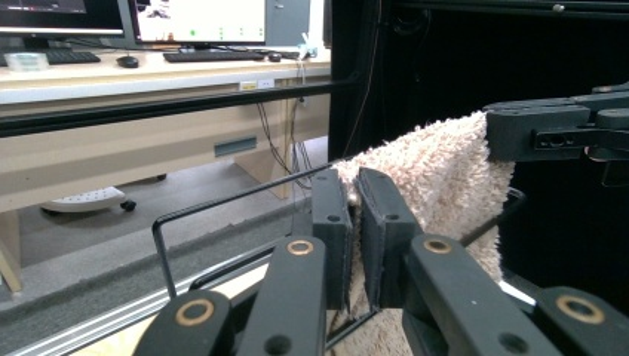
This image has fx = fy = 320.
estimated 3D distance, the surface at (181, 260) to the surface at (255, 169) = 758 mm.
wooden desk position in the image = (147, 143)
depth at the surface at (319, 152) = 2005 mm.
